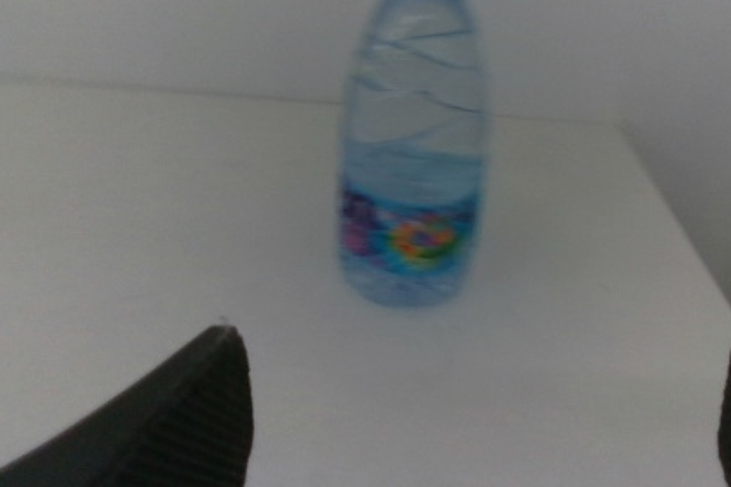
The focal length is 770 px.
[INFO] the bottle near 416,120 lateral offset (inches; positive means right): -0.7
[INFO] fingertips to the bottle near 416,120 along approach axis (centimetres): 20.2
